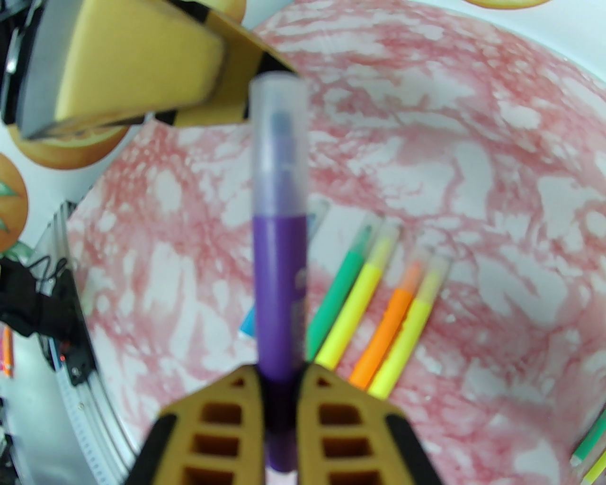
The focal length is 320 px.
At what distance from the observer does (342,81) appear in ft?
1.142

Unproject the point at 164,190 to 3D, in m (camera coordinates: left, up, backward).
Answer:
(0.156, 0.050, -0.394)

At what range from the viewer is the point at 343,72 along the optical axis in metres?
0.355

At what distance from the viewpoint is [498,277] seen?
19.1 cm

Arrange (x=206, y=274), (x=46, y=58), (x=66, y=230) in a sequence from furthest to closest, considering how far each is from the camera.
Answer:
(x=66, y=230)
(x=206, y=274)
(x=46, y=58)

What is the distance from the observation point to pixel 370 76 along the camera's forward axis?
0.333 m

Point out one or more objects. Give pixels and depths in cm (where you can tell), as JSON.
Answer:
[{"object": "purple felt-tip pen", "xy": [279, 293], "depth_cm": 7.8}, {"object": "clear frosted plastic cap", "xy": [279, 142]}]

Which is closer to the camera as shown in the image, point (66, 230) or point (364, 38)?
point (364, 38)

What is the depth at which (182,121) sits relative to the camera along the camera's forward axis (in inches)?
5.18

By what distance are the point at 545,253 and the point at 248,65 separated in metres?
0.242

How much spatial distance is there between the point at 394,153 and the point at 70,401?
0.521 metres

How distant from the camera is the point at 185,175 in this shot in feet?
1.276

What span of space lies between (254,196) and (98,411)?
390mm

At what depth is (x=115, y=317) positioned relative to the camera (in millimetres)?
338

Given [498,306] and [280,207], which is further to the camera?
[498,306]

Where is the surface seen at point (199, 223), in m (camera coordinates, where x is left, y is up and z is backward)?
(0.092, 0.006, -0.338)

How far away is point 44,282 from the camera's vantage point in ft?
1.472

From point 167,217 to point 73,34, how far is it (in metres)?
0.337
